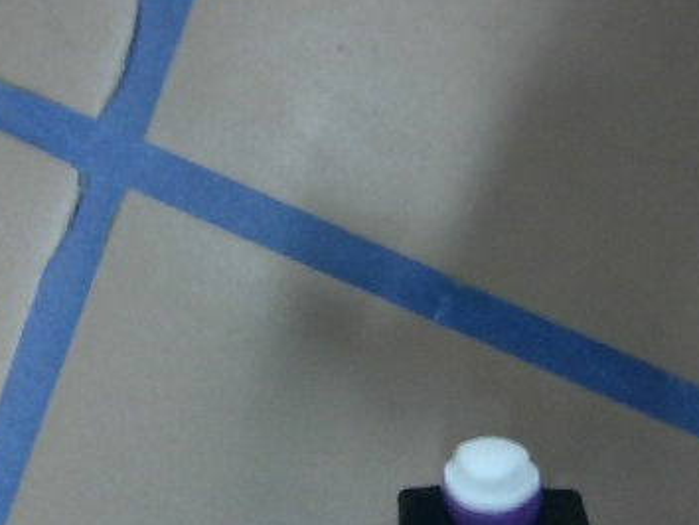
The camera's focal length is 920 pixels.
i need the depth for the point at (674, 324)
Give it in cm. Maybe 18 cm.
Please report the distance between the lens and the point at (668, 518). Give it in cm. I'd say 19 cm.
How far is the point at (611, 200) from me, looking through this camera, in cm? 17 cm from the camera.
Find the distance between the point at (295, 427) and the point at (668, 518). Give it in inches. I get 3 in.
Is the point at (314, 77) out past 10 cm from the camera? yep
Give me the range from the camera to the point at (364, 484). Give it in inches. Its depth is about 8 in.
